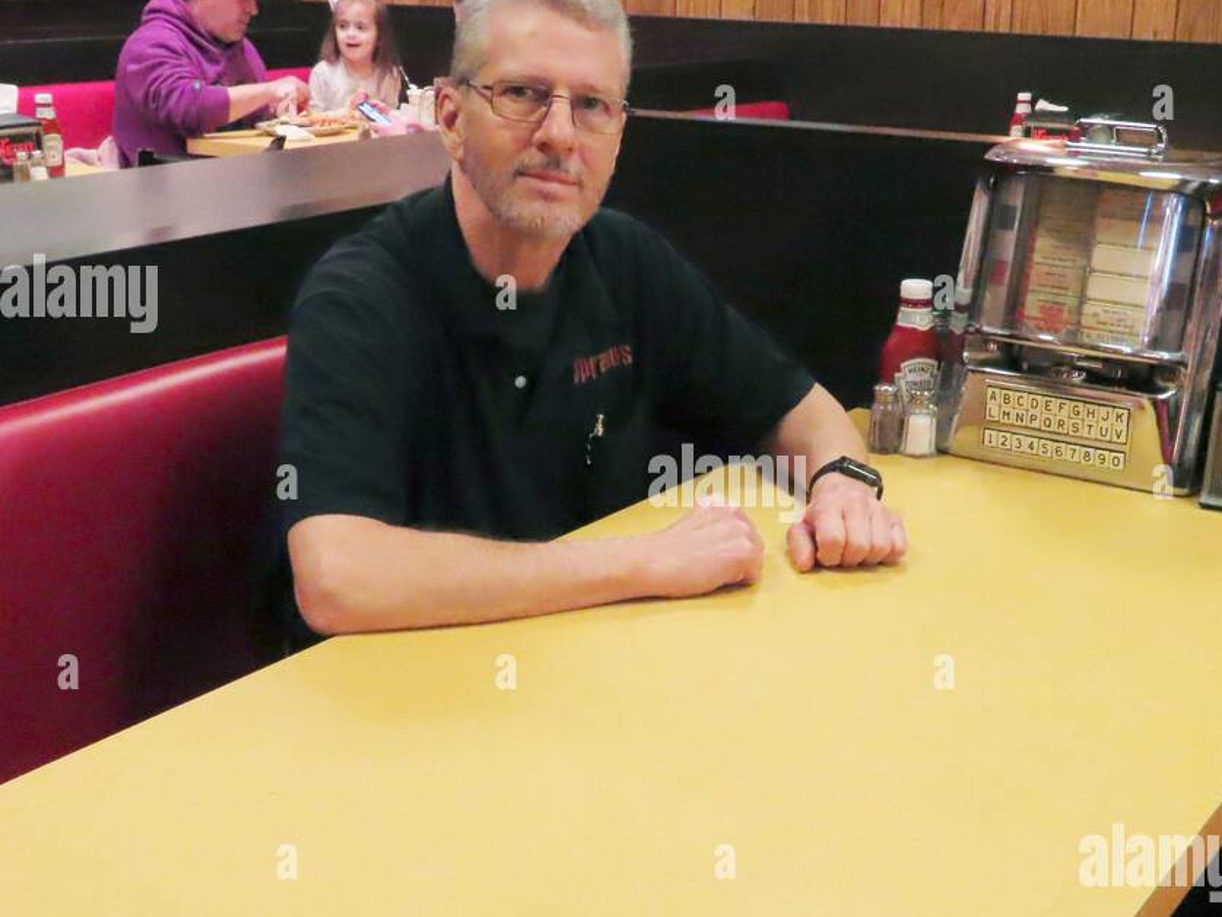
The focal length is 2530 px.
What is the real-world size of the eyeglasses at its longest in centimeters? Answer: 15 cm
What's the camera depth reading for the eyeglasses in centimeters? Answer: 231 cm
